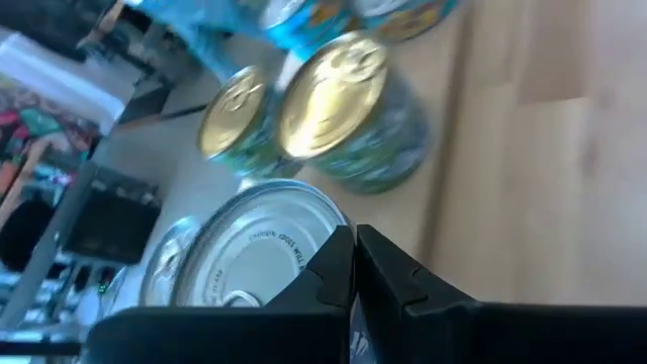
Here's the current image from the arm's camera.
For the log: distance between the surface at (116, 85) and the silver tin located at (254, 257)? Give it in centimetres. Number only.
509

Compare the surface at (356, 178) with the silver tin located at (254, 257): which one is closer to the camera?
silver tin located at (254, 257)

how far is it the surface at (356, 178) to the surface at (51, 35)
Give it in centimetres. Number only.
464

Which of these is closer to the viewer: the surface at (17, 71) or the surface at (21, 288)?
surface at (21, 288)

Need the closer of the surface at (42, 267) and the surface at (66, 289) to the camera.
surface at (42, 267)

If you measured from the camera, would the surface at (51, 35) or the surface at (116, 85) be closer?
surface at (51, 35)

